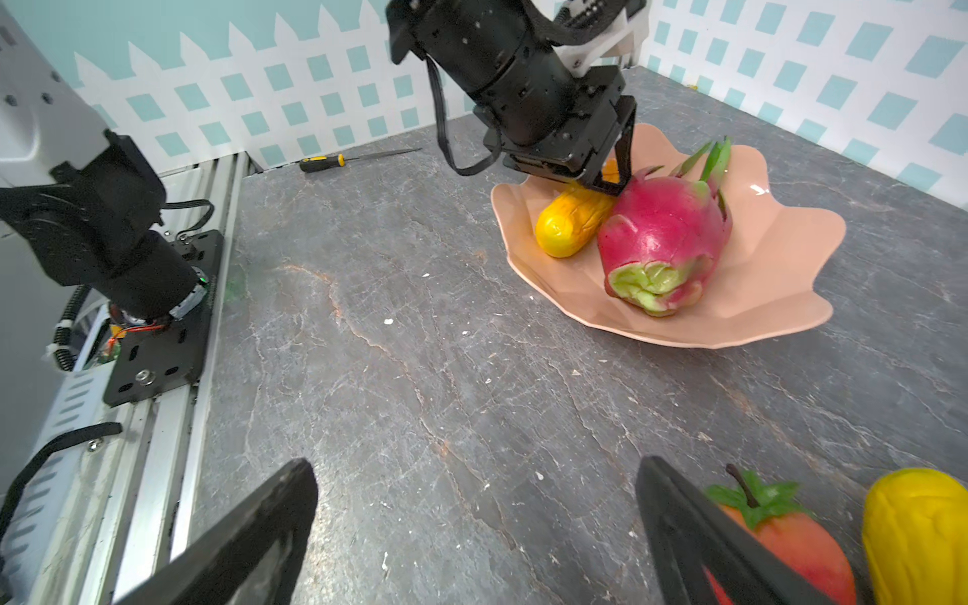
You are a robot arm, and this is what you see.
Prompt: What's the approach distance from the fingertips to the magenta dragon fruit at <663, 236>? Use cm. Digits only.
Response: 16.0

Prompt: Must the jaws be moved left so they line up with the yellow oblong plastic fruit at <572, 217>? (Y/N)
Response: N

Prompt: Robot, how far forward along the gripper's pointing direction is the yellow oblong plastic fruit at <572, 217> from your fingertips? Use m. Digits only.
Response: 0.221

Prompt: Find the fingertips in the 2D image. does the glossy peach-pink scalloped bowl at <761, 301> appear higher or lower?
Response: higher

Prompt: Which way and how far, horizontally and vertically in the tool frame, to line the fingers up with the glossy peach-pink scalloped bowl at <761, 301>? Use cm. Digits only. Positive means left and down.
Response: (-20.7, 2.9)

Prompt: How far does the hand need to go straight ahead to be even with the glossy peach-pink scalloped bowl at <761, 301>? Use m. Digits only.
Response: 0.149

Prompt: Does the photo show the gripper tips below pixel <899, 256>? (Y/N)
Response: Y

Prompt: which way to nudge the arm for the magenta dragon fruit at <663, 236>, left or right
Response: right

